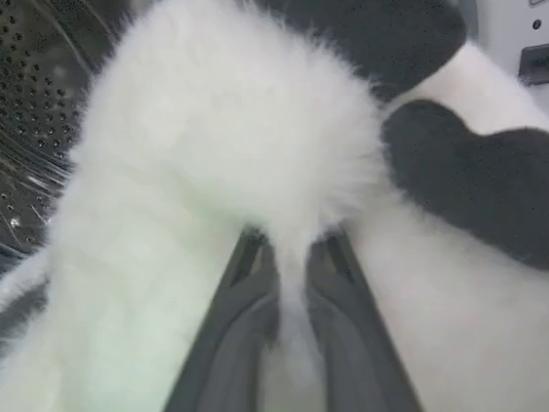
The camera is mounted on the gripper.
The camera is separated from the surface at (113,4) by 20.8 inches.
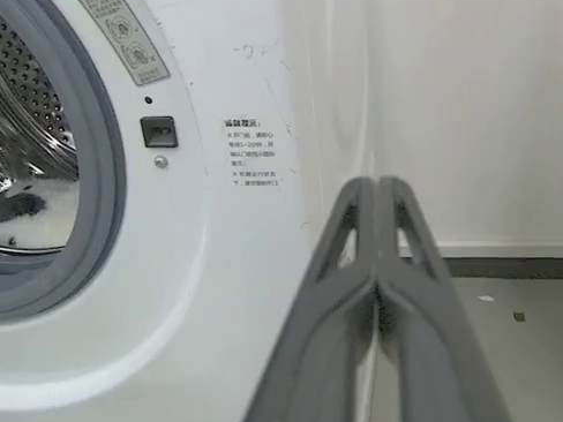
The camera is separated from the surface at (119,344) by 19.8 inches.
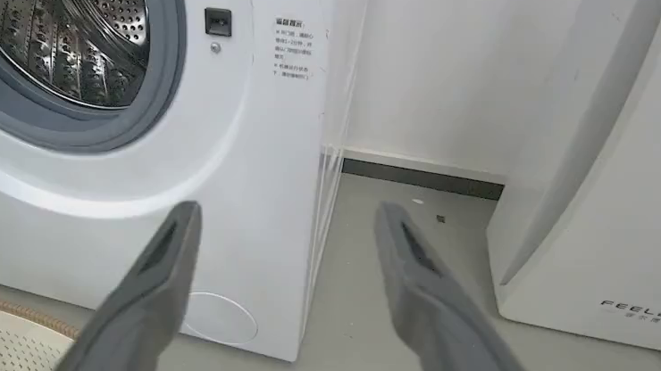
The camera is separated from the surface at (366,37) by 33.6 inches.
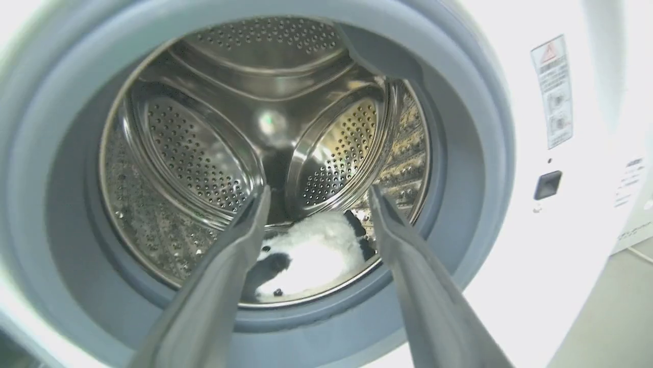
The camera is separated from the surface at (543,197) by 7.9 inches.
